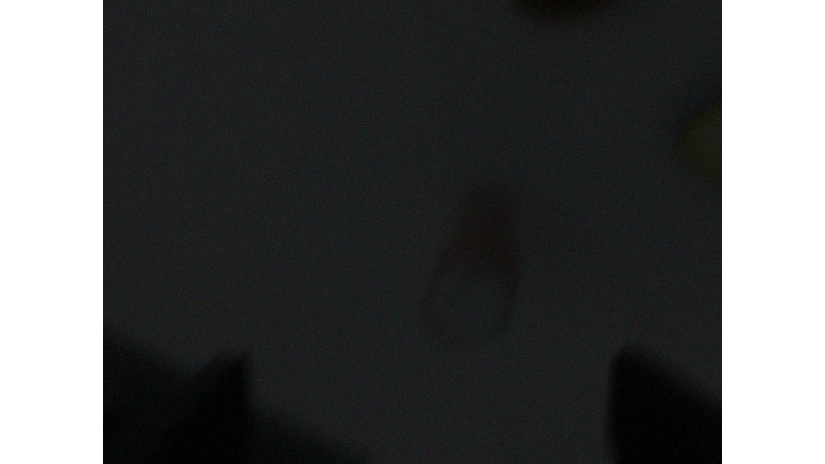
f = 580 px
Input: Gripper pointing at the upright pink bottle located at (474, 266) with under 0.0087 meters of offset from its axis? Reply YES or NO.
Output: NO.
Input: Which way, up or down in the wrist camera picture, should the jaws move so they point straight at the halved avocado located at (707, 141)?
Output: Up.
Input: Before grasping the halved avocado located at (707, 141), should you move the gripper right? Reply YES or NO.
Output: YES.
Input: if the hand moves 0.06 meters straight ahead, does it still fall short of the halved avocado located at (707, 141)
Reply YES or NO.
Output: YES.
